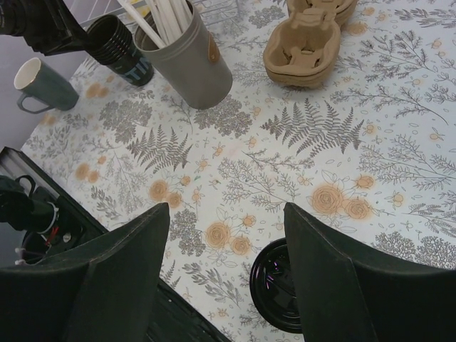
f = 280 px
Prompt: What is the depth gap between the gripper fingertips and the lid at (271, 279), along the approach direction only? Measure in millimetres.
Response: Roughly 20 mm.

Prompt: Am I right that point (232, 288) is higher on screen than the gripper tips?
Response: No.

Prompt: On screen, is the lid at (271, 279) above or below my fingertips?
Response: In the picture, the lid at (271, 279) is below the fingertips.

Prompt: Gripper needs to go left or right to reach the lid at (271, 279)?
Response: Looks like right.

